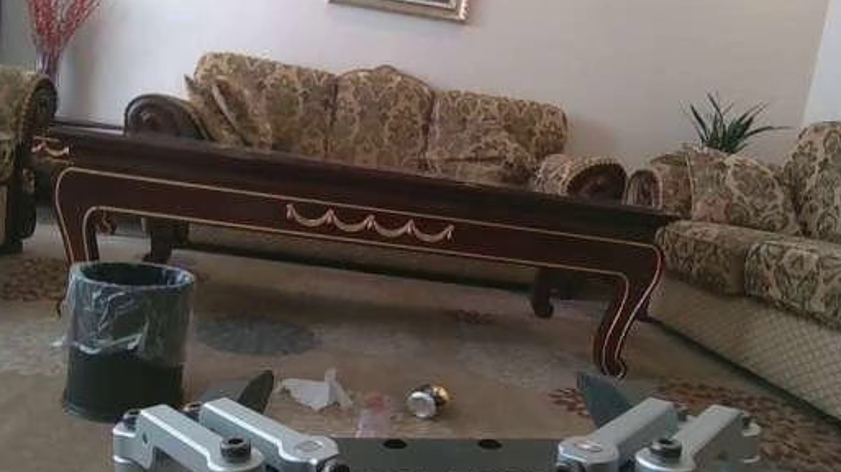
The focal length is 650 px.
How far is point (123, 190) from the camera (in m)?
1.69
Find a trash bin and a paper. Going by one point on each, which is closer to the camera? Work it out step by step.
Trash bin: pixel (128, 308), depth ≈ 115.7 cm
Paper: pixel (310, 394), depth ≈ 142.9 cm
Comparison: 115.7 < 142.9
Closer to the camera: trash bin
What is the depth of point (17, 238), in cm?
233.8
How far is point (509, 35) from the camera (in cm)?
376.8
